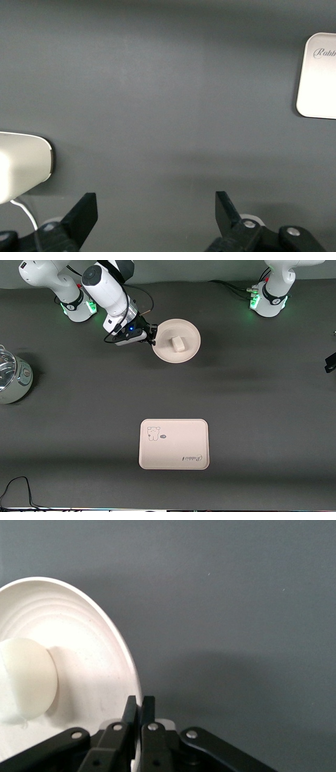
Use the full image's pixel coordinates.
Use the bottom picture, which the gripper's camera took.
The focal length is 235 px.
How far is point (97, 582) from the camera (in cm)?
43.7
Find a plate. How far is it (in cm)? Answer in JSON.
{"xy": [96, 648], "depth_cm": 18.8}
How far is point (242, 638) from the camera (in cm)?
34.6
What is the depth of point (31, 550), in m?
0.496
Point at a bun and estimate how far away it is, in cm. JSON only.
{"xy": [17, 678], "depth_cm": 17.1}
